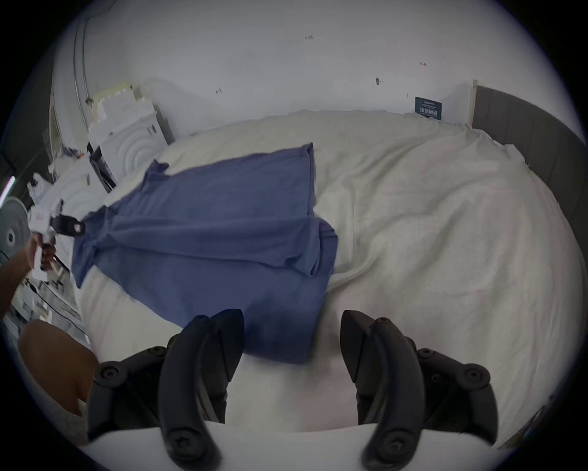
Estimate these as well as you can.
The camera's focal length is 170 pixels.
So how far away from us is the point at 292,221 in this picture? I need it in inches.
I'd estimate 6.3 in.
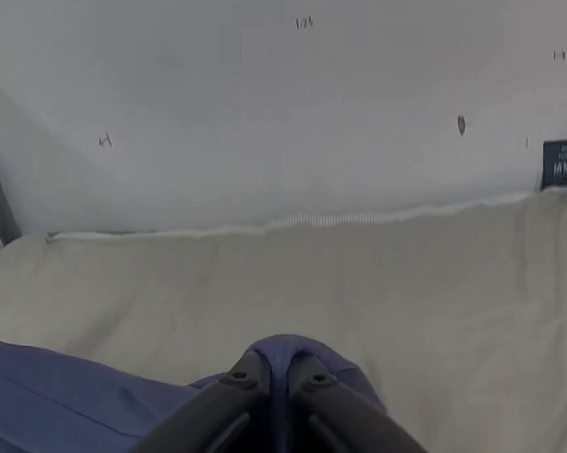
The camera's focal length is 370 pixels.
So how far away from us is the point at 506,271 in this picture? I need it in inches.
I'd estimate 21.4 in.
